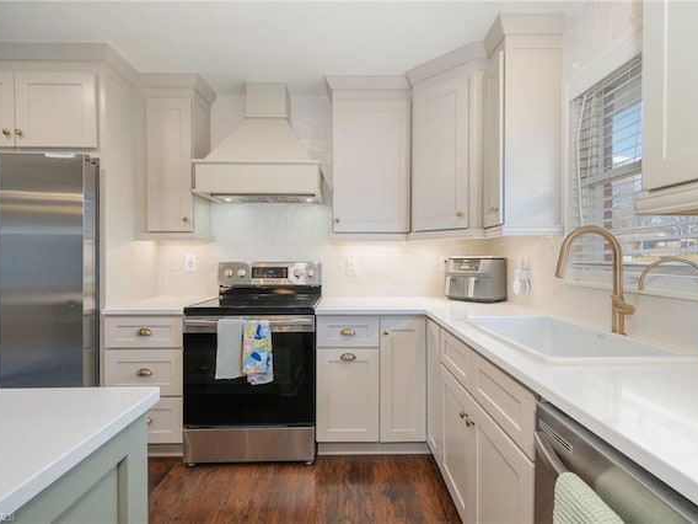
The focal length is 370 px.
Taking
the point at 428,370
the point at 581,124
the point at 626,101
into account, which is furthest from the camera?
the point at 428,370

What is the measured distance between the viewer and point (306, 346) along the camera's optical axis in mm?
2125

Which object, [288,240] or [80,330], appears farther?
[288,240]

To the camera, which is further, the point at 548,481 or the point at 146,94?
the point at 146,94

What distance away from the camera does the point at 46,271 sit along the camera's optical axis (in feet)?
6.52

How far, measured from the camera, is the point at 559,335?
1.64 metres

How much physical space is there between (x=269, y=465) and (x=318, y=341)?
0.76 meters

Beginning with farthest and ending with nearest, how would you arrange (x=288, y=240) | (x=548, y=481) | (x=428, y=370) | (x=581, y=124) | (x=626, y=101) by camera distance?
(x=288, y=240), (x=428, y=370), (x=581, y=124), (x=626, y=101), (x=548, y=481)

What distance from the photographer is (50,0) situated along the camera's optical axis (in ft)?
5.82

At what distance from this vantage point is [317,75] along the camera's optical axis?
7.98 ft

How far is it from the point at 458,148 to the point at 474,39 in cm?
58

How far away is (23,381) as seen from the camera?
200 centimetres

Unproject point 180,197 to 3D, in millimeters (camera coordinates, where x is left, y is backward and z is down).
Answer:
(1118, -2458, -428)

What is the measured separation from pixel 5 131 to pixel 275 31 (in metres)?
1.64

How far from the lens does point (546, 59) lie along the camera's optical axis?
6.08 ft

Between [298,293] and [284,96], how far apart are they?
54.1 inches

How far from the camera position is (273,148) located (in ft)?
7.85

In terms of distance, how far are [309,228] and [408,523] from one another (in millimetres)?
1887

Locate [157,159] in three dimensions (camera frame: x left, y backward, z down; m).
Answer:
(1.26, -2.46, -0.68)

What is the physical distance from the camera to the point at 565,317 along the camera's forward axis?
5.71 feet

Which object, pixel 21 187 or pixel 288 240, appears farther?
pixel 288 240

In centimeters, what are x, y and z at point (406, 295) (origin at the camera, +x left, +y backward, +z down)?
(-43, -275, 25)

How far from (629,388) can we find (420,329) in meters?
1.35
